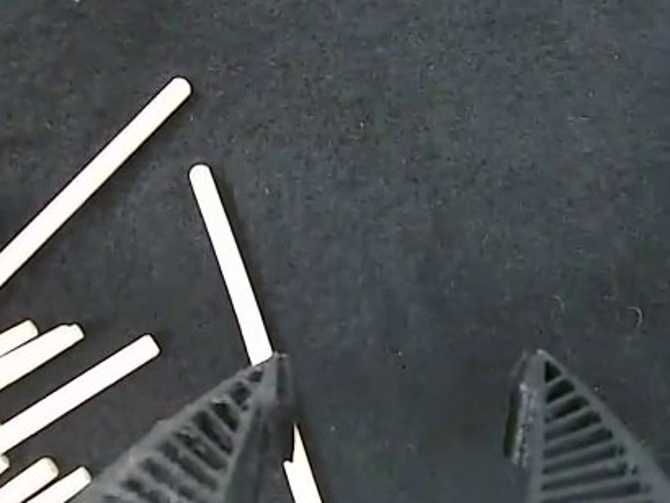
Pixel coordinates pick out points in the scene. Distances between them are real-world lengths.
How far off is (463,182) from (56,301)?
0.111 meters

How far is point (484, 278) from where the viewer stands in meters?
0.185

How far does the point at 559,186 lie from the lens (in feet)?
0.624

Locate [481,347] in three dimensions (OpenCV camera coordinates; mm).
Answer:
(36, 23, 180)

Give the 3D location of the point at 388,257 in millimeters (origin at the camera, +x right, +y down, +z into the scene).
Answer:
(14, 1, 189)

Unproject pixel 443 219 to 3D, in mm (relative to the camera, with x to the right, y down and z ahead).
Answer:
(28, -8, 191)

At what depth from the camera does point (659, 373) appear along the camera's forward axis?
0.570ft

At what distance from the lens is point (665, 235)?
18.4 centimetres

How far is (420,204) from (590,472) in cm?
10.0

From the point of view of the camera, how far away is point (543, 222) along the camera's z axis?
0.188 meters

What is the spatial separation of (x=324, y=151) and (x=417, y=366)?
0.063m

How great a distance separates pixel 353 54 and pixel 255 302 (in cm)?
7.5

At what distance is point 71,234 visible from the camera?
0.200m

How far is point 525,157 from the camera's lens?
193 mm

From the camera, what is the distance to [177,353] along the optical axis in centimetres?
18.7

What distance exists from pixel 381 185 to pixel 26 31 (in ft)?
0.379

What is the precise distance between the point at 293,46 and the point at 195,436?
134 millimetres

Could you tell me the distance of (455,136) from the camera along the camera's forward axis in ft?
0.647
